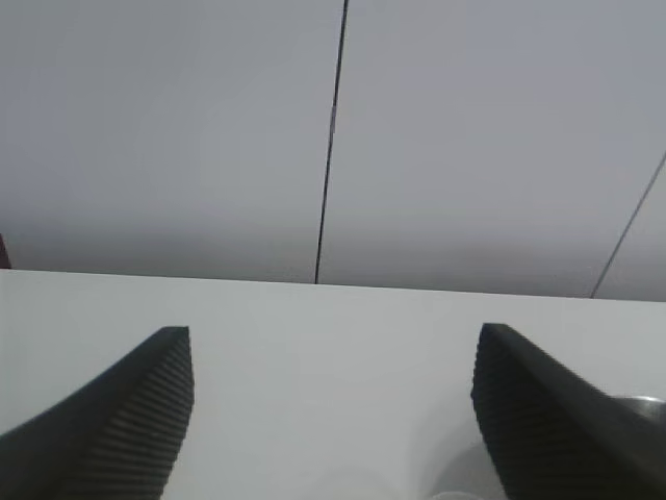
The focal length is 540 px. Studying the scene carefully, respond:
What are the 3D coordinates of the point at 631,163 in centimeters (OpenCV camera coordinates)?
(34.2, -8.6, 63.6)

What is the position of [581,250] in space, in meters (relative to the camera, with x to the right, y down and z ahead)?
(0.319, 0.019, 0.714)

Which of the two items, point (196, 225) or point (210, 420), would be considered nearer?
point (210, 420)

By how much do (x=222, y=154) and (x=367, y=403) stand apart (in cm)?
31.2

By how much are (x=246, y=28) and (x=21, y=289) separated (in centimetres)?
36.3

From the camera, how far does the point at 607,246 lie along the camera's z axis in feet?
2.335

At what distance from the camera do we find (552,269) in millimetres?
731

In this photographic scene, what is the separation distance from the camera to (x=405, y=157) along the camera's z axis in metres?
0.618

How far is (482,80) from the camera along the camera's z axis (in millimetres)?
566

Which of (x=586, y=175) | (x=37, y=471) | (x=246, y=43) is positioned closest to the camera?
(x=37, y=471)

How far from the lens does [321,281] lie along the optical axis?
0.725m

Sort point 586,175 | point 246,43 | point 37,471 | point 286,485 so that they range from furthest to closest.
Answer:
point 586,175
point 246,43
point 286,485
point 37,471

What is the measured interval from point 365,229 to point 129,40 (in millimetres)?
335

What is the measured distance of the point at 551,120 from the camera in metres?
0.598

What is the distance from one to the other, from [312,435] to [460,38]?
1.322ft

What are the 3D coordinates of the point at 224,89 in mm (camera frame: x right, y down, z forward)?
(-120, -153, 560)

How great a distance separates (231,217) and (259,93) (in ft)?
0.537

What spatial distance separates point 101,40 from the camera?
52.6cm

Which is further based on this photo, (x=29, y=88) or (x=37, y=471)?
(x=29, y=88)

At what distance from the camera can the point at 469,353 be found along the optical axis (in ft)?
1.811

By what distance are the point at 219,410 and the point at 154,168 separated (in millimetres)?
286

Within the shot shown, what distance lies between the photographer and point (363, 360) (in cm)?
53.5
